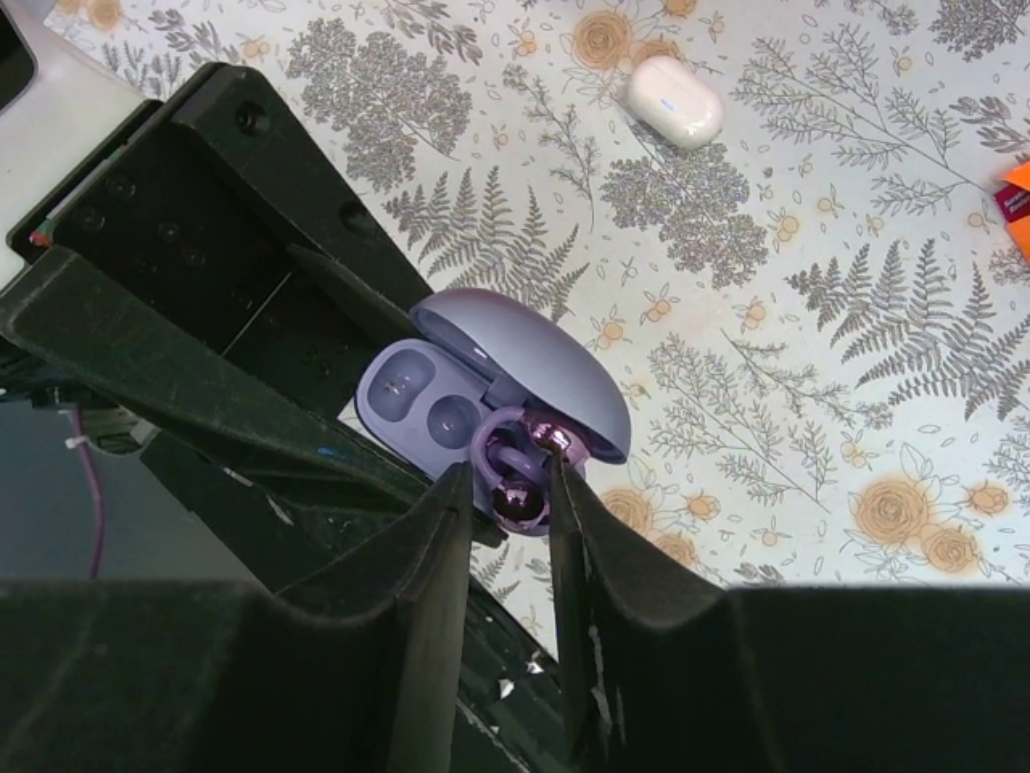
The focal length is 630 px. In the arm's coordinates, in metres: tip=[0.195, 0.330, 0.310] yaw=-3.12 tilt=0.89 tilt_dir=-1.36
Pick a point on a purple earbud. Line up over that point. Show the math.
Purple earbud: pixel (522, 483)
Going straight down, the gripper lands at: (514, 471)
Gap right in the picture: about 0.002 m
Gap up in the picture: about -0.003 m
Picture right, in the arm's axes = (cos(yaw), sin(yaw)) = (cos(-3.12), sin(-3.12)) = (-1.000, -0.022)
Picture up, in the arm's axes = (-sin(yaw), cos(yaw)) = (0.022, -1.000)
Move = gap right * picture right + gap up * picture up = 0.002 * (-1.000, -0.022) + (-0.003) * (0.022, -1.000) = (-0.002, 0.003) m
Target = tip + move = (0.195, 0.330) + (-0.002, 0.003) = (0.193, 0.333) m
Length of the move = sqrt((-0.002)^2 + 0.003^2) = 0.004 m
Lined up before the move (within 0.02 m)? 0.004 < 0.02, so yes
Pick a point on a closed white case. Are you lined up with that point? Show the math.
Closed white case: pixel (673, 102)
Going straight down, the gripper lands at: (514, 471)
Gap right in the picture: about 0.042 m
Gap up in the picture: about 0.203 m
Picture right, in the arm's axes = (cos(yaw), sin(yaw)) = (cos(-3.12), sin(-3.12)) = (-1.000, -0.022)
Picture up, in the arm's axes = (-sin(yaw), cos(yaw)) = (0.022, -1.000)
Move = gap right * picture right + gap up * picture up = 0.042 * (-1.000, -0.022) + 0.203 * (0.022, -1.000) = (-0.038, -0.204) m
Target = tip + move = (0.195, 0.330) + (-0.038, -0.204) = (0.157, 0.126) m
Length of the move = sqrt((-0.038)^2 + (-0.204)^2) = 0.208 m
Lined up (within 0.02 m)? 0.208 >= 0.02, so no
